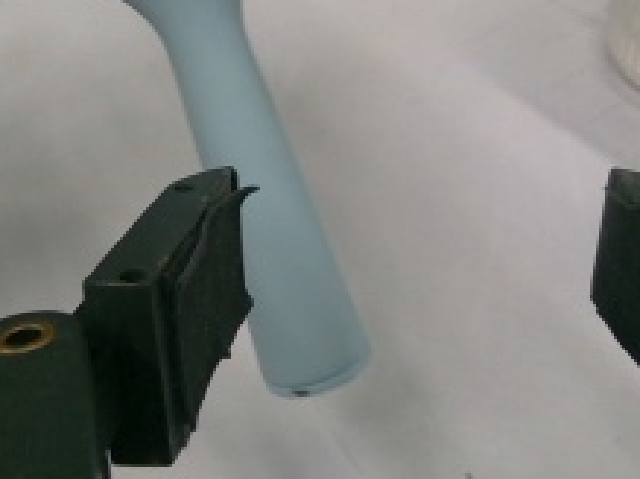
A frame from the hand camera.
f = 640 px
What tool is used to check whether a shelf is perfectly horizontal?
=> A spirit level
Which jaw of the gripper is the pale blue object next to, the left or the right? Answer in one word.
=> Left
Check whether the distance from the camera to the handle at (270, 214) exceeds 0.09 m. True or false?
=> true
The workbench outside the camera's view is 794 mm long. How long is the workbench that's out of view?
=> 794 mm
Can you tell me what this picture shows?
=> A dark gripper with its two jaws apart is above a pale surface, with a smooth light blue handle-like object lying by one jaw and part of a whitish object in the top right corner.
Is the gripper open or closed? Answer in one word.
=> Open
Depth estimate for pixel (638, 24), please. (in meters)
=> around 0.268 m
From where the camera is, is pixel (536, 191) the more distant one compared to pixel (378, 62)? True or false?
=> false
